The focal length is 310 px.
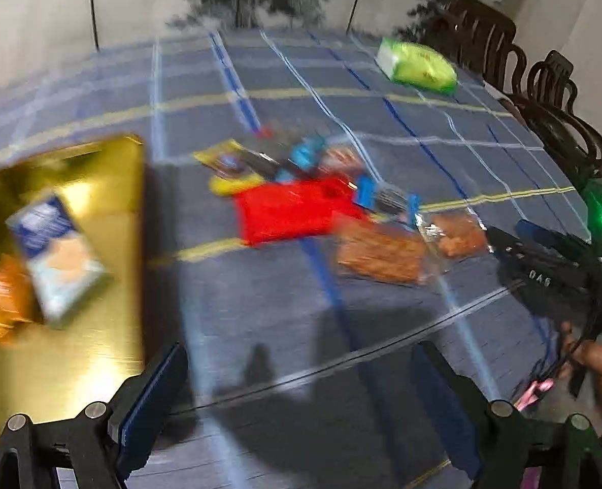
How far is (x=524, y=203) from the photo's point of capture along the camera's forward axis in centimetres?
36.3

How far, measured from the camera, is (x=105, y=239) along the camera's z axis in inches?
8.69

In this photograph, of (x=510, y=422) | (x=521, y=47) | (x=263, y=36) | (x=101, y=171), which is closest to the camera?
(x=510, y=422)

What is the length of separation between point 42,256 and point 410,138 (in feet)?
1.389

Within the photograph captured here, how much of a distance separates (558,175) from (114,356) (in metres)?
0.741

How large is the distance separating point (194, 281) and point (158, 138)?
178mm

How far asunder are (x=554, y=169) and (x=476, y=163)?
286 millimetres

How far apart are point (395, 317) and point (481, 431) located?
0.173m

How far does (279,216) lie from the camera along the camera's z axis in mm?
251

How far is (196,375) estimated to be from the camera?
0.182 meters

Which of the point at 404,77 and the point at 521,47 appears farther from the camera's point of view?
the point at 521,47

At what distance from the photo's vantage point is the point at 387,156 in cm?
34.3

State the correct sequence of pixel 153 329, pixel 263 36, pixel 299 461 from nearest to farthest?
pixel 299 461
pixel 153 329
pixel 263 36

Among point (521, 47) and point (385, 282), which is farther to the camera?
point (521, 47)

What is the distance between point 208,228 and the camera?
246mm

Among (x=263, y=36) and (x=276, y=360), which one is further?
(x=263, y=36)

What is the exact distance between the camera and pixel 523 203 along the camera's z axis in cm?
36.2

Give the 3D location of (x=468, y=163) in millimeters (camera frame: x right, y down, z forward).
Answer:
(232, -115, 380)

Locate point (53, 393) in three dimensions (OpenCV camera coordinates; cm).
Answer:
(-17.3, 10.1, 14.7)

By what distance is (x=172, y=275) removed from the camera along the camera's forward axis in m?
0.217

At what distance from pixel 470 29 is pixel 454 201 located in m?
1.445

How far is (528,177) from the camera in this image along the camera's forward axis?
1.350 ft

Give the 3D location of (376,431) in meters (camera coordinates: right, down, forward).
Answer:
(0.051, 0.125, 0.179)
